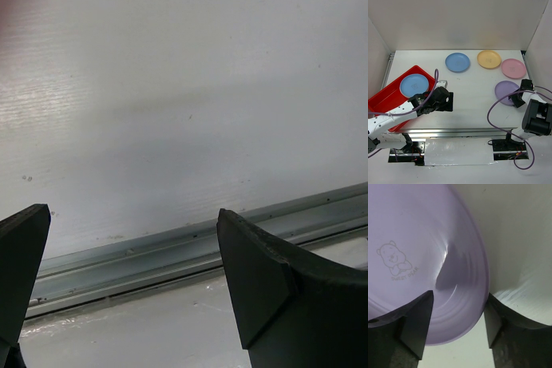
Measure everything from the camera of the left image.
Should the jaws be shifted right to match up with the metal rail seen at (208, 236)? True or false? True
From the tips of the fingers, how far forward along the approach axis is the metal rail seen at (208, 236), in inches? 3.4 in
